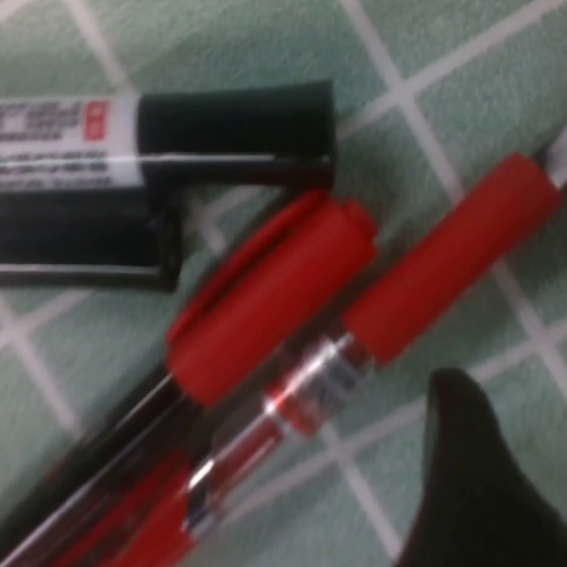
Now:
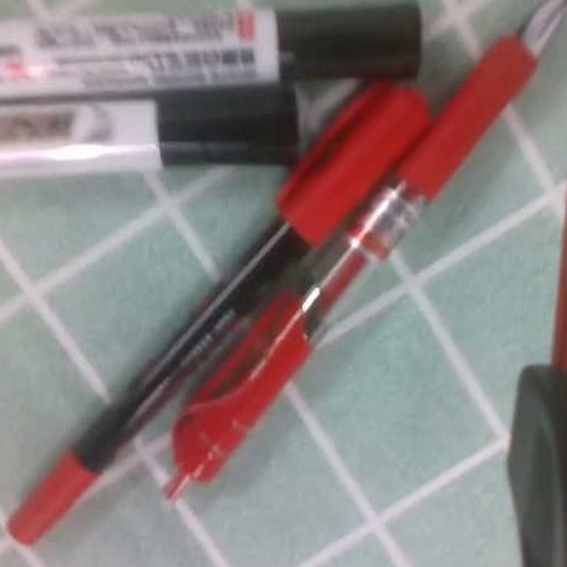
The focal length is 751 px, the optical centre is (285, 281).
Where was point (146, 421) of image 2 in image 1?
out of view
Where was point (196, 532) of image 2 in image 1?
out of view
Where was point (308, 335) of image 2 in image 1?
[190, 523]
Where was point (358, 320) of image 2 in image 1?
[265, 498]
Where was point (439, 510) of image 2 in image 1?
out of view
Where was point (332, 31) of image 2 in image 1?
[209, 121]
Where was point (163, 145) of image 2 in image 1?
out of view
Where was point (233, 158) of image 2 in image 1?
[76, 287]
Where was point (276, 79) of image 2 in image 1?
[139, 186]
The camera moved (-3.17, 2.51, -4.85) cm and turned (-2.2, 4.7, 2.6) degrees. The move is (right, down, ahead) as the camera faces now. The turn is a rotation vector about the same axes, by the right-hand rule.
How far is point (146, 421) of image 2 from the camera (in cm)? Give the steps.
In image 1: out of view, so can't triangulate
Depth by eye ≈ 18.3 cm
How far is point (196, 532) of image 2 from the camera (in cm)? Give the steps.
In image 1: out of view, so can't triangulate
Depth by eye ≈ 19.6 cm
